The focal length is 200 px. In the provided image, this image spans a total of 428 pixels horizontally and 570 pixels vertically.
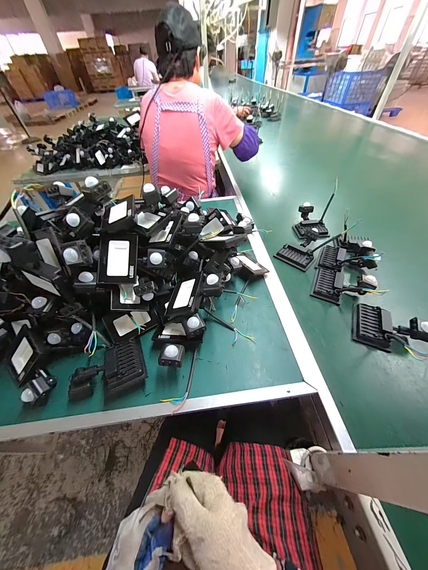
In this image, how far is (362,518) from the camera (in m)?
0.29

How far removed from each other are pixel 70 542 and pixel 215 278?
1159mm

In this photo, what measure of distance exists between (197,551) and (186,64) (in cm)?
123.4

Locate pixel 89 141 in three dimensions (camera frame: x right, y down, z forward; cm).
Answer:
(-73.8, -85.5, 117.2)

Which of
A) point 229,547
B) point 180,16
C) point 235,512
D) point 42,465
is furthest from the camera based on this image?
point 42,465

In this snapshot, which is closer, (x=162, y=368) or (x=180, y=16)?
(x=162, y=368)

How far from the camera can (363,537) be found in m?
0.29

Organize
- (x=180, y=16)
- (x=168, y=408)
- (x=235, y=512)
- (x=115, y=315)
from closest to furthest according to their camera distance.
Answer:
(x=235, y=512) < (x=168, y=408) < (x=115, y=315) < (x=180, y=16)

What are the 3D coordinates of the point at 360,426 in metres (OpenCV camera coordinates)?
(0.260, 0.251, 0.350)

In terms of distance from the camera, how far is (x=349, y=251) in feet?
2.13

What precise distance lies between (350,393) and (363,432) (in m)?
0.06

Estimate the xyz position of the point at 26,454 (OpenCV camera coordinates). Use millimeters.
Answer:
(-832, 751, 873)

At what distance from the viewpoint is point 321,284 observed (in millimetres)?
532

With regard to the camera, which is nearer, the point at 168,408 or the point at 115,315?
the point at 168,408

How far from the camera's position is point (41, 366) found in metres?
0.40

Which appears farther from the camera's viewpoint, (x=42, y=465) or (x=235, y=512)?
(x=42, y=465)

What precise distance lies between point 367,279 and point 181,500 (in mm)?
557

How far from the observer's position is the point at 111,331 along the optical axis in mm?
444

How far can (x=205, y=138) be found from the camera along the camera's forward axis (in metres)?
0.79

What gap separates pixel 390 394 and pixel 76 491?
120.4cm

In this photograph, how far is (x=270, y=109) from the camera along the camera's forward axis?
68.97 inches

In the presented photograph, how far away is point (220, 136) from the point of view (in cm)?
82.2

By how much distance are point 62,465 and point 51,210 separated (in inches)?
43.04
